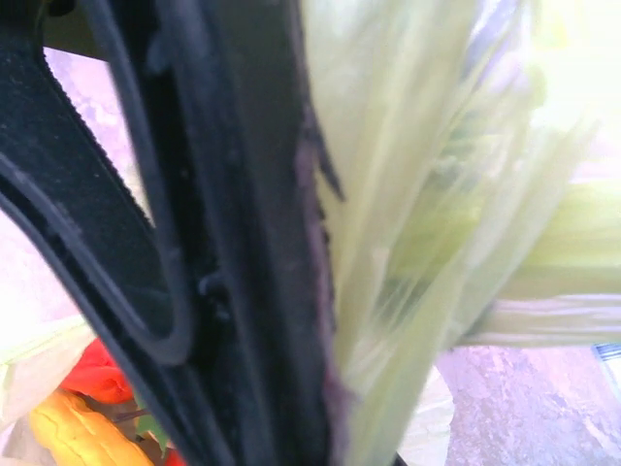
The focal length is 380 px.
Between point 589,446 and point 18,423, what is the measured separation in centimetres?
50.6

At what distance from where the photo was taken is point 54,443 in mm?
218

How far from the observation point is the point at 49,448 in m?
0.22

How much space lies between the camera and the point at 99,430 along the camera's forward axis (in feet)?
0.74

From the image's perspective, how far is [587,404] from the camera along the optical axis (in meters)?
0.42

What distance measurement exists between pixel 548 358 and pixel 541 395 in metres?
0.05

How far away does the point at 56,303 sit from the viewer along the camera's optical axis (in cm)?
27.4

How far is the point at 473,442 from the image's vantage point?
0.34 meters

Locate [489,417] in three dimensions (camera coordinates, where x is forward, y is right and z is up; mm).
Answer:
(364, 174, -180)

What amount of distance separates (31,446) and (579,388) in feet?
1.69

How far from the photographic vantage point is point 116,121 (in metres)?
0.37

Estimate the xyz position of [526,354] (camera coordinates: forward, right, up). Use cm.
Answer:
(42.1, 24.2, -13.8)

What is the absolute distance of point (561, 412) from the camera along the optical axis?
0.40 meters

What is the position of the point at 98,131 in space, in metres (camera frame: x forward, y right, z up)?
(0.356, -0.197, 0.093)

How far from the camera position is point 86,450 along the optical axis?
0.22m
